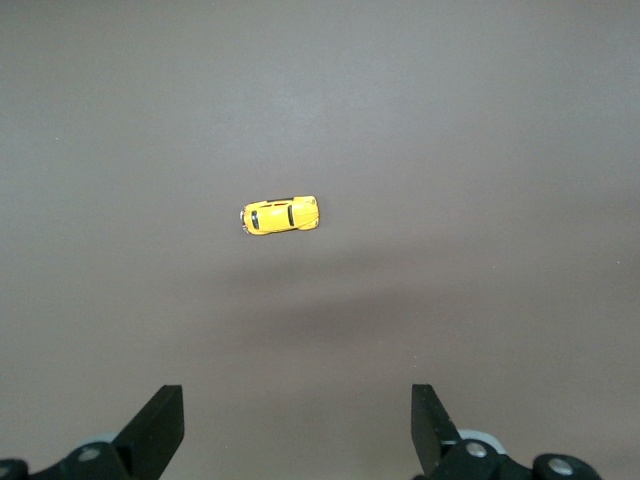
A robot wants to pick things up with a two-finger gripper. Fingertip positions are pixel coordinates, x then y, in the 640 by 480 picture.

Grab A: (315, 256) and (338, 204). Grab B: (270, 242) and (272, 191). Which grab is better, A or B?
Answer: B

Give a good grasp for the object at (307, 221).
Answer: [[277, 193], [283, 236]]

